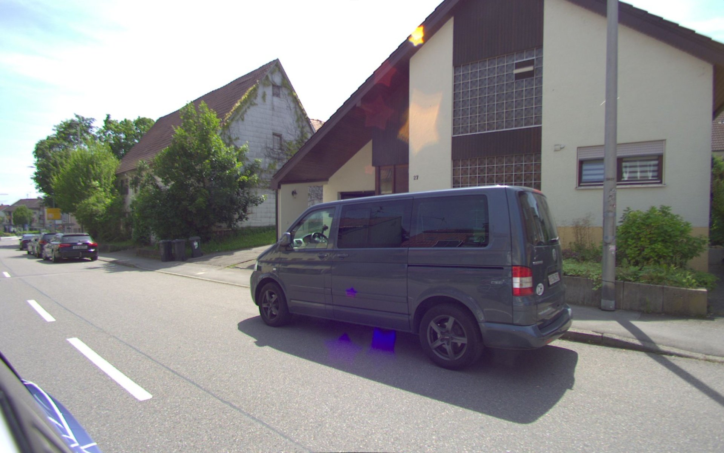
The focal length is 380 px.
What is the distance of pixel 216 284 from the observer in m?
10.7

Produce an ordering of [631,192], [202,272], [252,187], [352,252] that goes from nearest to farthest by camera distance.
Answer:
[352,252]
[631,192]
[202,272]
[252,187]

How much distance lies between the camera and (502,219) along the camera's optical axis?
147 inches

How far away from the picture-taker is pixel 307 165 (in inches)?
579

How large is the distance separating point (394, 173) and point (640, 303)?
8.62 m

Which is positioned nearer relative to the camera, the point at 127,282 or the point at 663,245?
the point at 663,245

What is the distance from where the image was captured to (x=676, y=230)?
6697 millimetres

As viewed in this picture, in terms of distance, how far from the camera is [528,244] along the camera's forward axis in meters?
3.65

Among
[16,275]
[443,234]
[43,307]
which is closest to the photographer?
[443,234]

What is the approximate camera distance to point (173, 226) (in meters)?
18.4

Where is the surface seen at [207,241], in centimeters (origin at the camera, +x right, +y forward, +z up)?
(-781, 1980, -81)

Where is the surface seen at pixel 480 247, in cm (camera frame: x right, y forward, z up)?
(126, 382, -22)

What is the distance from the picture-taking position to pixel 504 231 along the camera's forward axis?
3686 mm

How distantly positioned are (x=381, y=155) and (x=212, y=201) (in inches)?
387

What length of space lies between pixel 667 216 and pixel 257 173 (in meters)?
18.8

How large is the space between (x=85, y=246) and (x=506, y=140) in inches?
798

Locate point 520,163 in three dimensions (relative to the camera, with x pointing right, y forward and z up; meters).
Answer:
(4.50, 10.30, 1.64)

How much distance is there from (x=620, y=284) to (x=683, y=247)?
6.48 feet

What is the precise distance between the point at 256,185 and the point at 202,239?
4443 mm

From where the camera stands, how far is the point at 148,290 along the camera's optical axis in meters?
9.74

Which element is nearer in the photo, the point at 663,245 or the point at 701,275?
the point at 701,275

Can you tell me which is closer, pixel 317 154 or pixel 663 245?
pixel 663 245

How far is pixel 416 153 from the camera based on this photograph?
38.8 feet
